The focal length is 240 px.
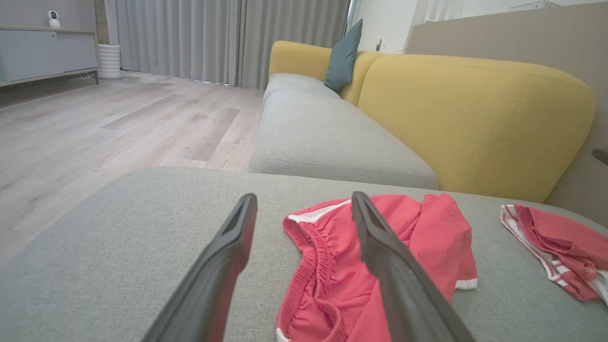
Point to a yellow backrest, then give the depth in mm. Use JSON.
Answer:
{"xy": [471, 119], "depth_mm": 693}

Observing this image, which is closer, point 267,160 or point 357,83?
point 267,160

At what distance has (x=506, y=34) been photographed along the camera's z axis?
0.951 metres

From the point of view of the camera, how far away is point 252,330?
0.203m

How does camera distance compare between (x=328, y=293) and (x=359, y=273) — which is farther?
(x=359, y=273)

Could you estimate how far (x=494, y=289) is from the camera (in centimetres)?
27.8

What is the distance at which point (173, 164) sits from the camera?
1.195 m

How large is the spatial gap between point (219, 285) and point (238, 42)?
3.828m

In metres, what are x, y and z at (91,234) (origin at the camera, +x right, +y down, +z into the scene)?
(-0.253, 0.076, 0.276)

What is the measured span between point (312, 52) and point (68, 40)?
2197mm

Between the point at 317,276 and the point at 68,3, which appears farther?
the point at 68,3

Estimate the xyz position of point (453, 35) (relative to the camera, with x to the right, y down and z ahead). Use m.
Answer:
(0.783, -0.712, 1.270)

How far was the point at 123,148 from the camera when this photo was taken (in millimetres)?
1261

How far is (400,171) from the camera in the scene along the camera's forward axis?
701mm

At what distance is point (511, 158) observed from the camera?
0.634 metres

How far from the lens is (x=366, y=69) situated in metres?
1.635

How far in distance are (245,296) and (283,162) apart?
1.456ft

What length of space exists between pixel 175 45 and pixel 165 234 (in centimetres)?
381.9
